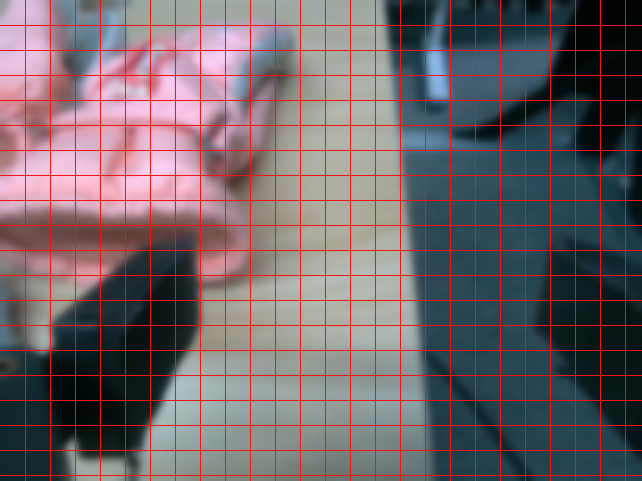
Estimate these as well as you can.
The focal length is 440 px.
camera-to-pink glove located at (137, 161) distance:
15.0 centimeters
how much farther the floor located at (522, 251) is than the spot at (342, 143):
72.8 centimeters
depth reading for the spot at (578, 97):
137.5 centimeters
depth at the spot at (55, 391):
6.0 centimeters
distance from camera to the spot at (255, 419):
14.1 centimeters
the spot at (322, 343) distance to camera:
15.9 centimeters
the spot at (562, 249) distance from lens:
8.6 centimeters
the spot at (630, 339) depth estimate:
6.8 centimeters
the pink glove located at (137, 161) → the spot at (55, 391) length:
10.5 centimeters
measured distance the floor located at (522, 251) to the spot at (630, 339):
98.7 centimeters
